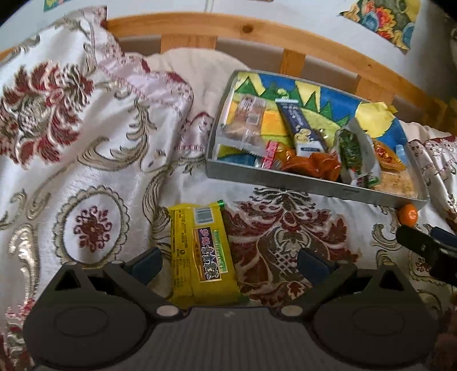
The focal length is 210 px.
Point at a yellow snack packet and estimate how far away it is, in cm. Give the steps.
Location: (202, 263)
Edge pixels: (171, 257), (230, 251)
Size in pixels = √((230 - 171)² + (257 - 251)²) = 59 px
Actual size ≈ 4.9 cm
Distance = focal length · actual size / size in pixels = 210 · 4.9 / 59 = 17.4 cm
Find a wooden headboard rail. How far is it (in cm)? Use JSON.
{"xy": [191, 30], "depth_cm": 32.8}
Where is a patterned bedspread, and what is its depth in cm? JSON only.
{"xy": [105, 131], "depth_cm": 20.3}
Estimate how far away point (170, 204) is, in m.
0.219
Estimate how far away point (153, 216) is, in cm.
18.7
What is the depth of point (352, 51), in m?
0.321
